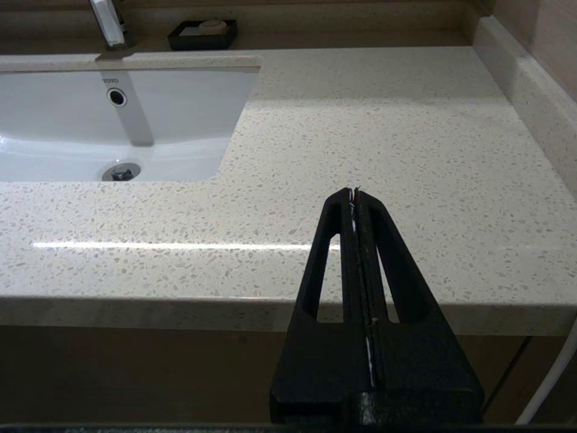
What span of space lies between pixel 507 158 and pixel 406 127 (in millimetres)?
98

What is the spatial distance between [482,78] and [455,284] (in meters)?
0.312

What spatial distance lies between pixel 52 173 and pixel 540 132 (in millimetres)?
672

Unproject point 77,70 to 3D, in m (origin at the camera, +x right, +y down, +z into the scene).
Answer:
(-0.314, -0.219, 0.607)

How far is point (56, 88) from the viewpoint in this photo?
2.062 ft

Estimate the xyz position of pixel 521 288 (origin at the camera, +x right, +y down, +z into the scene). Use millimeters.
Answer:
(141, 44, 221)

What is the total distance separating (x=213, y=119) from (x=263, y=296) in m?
0.431

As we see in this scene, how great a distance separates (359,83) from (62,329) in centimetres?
38.0

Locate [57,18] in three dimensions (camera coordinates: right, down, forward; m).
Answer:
(-0.382, -0.330, 0.679)

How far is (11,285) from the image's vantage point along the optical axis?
0.272 m

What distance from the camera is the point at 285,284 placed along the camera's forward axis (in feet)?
0.800

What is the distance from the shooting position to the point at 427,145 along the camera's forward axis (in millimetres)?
340

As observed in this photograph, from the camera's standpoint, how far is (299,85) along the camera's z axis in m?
0.468

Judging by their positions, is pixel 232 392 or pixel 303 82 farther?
pixel 303 82

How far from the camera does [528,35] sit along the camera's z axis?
1.241ft

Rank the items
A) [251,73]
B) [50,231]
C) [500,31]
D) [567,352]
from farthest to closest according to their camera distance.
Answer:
[251,73], [500,31], [50,231], [567,352]

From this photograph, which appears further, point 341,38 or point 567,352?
point 341,38

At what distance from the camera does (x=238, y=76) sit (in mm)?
567

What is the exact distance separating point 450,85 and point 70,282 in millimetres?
411

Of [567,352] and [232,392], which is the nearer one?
[567,352]

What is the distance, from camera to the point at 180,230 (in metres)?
0.294

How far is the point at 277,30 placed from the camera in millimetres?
614

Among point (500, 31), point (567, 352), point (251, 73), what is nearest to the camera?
point (567, 352)
